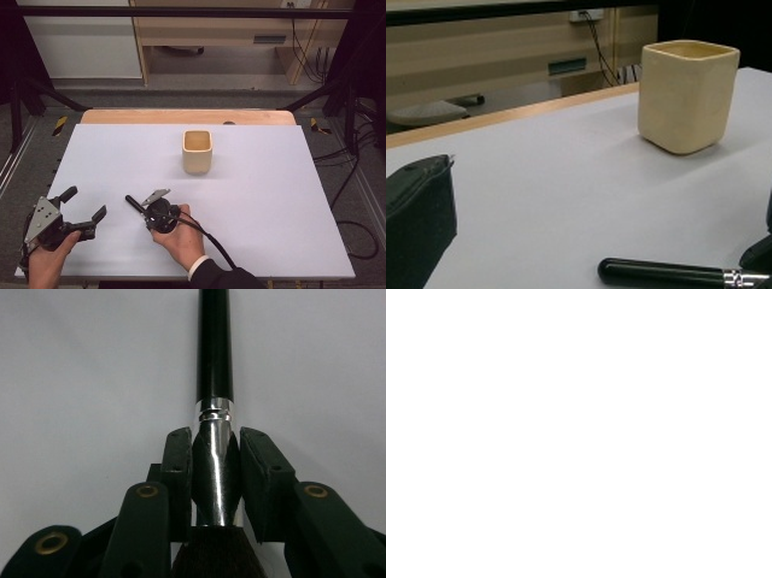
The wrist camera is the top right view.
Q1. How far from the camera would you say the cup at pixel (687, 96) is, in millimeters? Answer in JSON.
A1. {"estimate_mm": 338}

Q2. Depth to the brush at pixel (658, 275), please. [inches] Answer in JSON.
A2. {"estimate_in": 8.5}

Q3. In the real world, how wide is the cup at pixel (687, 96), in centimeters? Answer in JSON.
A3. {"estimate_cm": 9.9}

